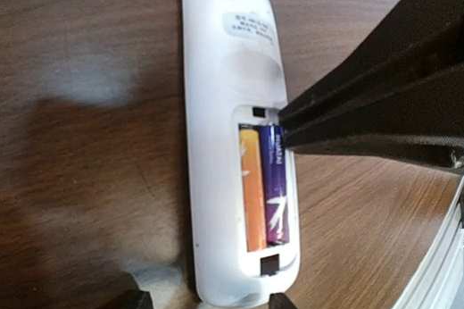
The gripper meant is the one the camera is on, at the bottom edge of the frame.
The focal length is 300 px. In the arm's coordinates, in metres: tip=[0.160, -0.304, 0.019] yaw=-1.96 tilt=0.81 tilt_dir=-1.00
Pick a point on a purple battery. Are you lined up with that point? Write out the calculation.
Purple battery: pixel (271, 133)
Going straight down, the gripper lands at: (202, 303)
Error right in the image ≈ 0.021 m
Error up in the image ≈ 0.062 m
Image right, in the arm's axes = (cos(yaw), sin(yaw)) = (cos(-1.96), sin(-1.96)) = (-0.379, -0.925)
Image up, in the arm's axes = (-sin(yaw), cos(yaw)) = (0.925, -0.379)
Move = error right · image right + error up · image up = 0.021 · (-0.379, -0.925) + 0.062 · (0.925, -0.379) = (0.049, -0.043) m
Goal = tip + move = (0.160, -0.304) + (0.049, -0.043) = (0.209, -0.347) m
Distance to move = √(0.049² + (-0.043)²) = 0.065 m
Lined up (within 0.02 m)? 0.065 ≥ 0.02, so no
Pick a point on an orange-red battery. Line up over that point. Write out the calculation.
Orange-red battery: pixel (251, 168)
Going straight down, the gripper lands at: (202, 303)
Error right in the image ≈ 0.013 m
Error up in the image ≈ 0.048 m
Image right, in the arm's axes = (cos(yaw), sin(yaw)) = (cos(-1.96), sin(-1.96)) = (-0.379, -0.925)
Image up, in the arm's axes = (-sin(yaw), cos(yaw)) = (0.925, -0.379)
Move = error right · image right + error up · image up = 0.013 · (-0.379, -0.925) + 0.048 · (0.925, -0.379) = (0.039, -0.030) m
Goal = tip + move = (0.160, -0.304) + (0.039, -0.030) = (0.199, -0.334) m
Distance to move = √(0.039² + (-0.030)²) = 0.049 m
Lined up to begin with (within 0.02 m)? 0.049 ≥ 0.02, so no
